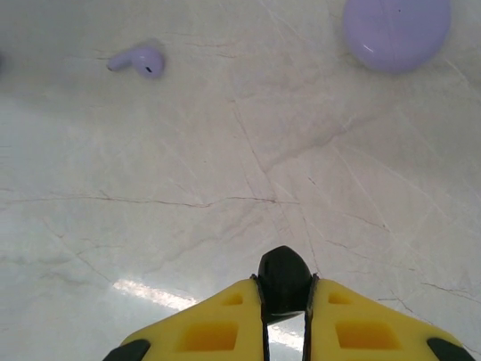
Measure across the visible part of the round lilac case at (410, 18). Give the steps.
Actual span ≈ 4.8 cm
Opposite edges: (343, 18), (450, 18)
Span in pixels = 450 − 343 = 107 px
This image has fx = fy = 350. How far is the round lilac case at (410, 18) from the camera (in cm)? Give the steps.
Distance = focal length × actual span ÷ span in pixels = 350 × 4.8 ÷ 107 = 15.7 cm
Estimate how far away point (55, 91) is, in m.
0.20
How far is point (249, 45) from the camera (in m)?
0.19
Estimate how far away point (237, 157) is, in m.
0.19
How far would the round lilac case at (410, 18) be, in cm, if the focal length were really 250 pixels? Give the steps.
Distance = focal length × actual span ÷ span in pixels = 250 × 4.8 ÷ 107 = 11.2 cm
